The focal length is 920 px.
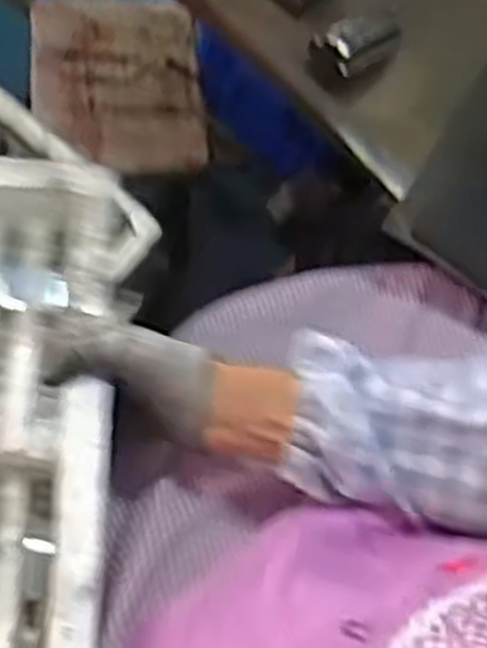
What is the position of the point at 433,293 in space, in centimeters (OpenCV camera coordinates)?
(14.9, -2.7, 75.1)

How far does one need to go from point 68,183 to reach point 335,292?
0.24 meters

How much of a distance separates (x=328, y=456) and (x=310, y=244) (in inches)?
22.35

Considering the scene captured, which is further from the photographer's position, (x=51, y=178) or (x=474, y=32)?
(x=474, y=32)

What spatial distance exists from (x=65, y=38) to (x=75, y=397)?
0.77 metres

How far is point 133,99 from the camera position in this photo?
3.804 feet

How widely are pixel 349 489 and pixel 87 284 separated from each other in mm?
204

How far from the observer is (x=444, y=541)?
0.53 meters

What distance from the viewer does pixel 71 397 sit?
57.4 cm

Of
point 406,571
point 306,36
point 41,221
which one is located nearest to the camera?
point 406,571

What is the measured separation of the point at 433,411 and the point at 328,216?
55.5 centimetres

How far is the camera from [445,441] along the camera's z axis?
515 millimetres

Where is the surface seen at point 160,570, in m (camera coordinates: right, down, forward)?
(-0.052, 0.145, 0.590)

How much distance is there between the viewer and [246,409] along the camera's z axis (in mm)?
554

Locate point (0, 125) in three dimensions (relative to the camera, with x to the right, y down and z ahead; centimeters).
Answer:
(-22.5, -18.2, 82.3)

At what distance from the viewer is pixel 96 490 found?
54.9cm

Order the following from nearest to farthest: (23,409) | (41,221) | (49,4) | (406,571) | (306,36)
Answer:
(406,571)
(23,409)
(41,221)
(306,36)
(49,4)

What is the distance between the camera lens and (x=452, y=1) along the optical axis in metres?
0.80

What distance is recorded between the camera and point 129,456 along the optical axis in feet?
2.06

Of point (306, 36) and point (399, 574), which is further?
point (306, 36)

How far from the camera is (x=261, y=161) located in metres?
1.74

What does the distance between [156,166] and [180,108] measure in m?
0.08

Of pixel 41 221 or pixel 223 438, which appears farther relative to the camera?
pixel 41 221
